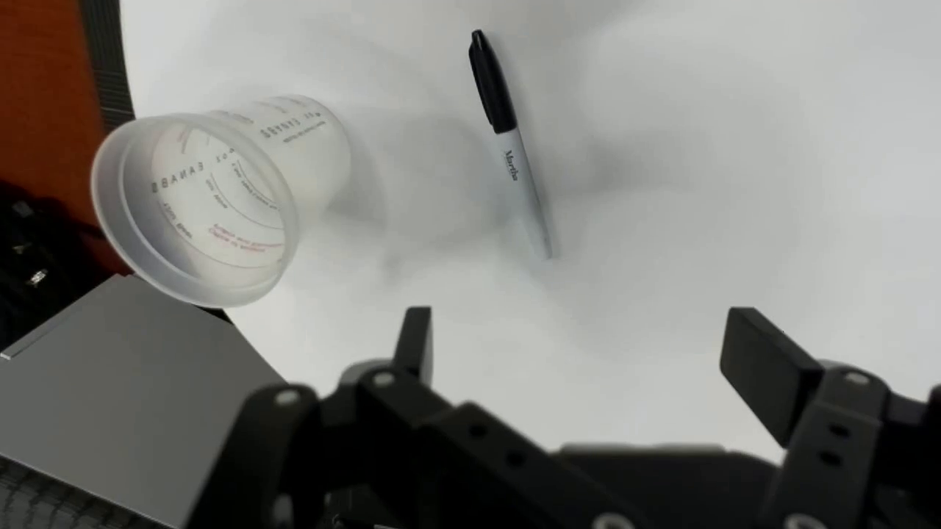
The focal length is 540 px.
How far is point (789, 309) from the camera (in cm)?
33.8
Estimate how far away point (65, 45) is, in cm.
106.4
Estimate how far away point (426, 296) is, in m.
0.37
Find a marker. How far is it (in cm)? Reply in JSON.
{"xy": [488, 76], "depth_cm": 28.7}
